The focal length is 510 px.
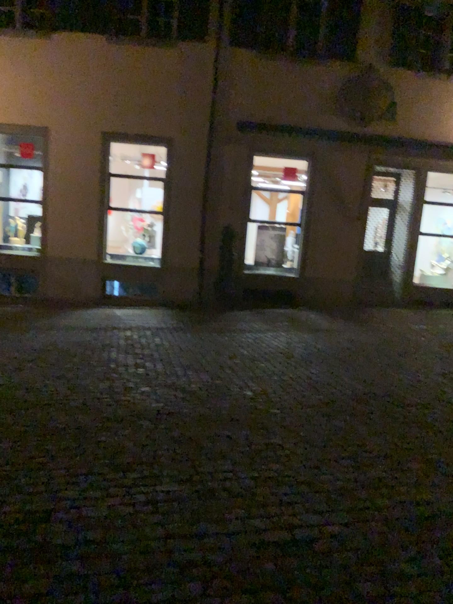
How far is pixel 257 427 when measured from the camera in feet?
14.6

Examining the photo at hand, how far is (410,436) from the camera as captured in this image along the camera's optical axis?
14.1ft

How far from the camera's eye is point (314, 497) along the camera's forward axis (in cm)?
319

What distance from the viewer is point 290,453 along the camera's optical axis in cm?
389

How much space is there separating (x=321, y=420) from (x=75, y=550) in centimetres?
266

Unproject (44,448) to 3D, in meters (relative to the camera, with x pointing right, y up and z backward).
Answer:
(-1.38, -1.17, -3.86)

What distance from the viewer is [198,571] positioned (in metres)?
2.44

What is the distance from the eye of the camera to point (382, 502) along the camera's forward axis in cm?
314

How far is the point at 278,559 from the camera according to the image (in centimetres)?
256

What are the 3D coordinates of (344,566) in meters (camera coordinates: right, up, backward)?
(0.59, -1.34, -2.50)

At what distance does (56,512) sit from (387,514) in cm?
194

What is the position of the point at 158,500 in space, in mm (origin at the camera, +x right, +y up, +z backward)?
(-415, -1259, -3109)

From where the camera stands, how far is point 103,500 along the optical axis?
308 cm

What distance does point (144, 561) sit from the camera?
2.49 meters
